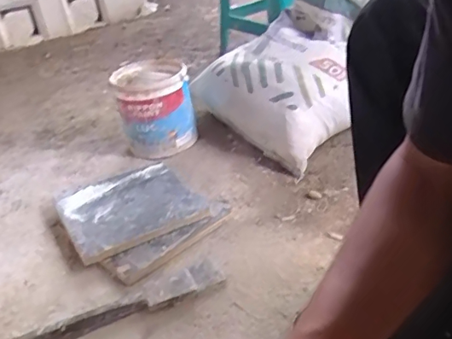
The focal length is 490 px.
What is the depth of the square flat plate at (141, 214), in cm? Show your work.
Edge pixels: (76, 252), (205, 198)
True size ≈ 28.3 cm
Size in pixels = √((205 - 76)² + (252 - 198)²) = 140 px
Depth = focal length × true size / size in pixels = 490 × 28.3 / 140 = 99.0 cm
